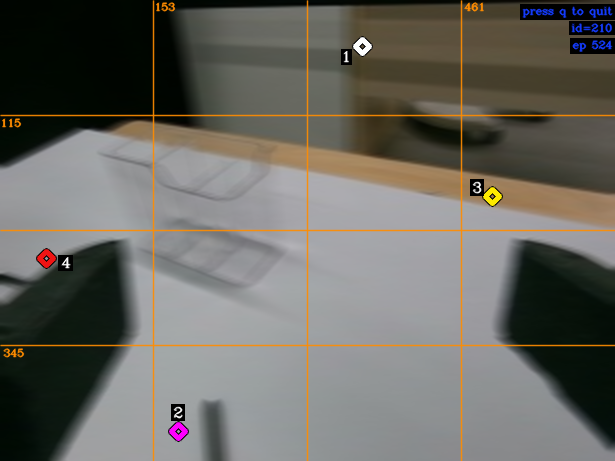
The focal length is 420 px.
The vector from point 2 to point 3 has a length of 39 cm.
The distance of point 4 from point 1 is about 132 cm.
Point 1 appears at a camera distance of 144 cm.
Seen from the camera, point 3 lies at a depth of 46 cm.
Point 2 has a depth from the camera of 24 cm.
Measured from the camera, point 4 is 39 cm away.
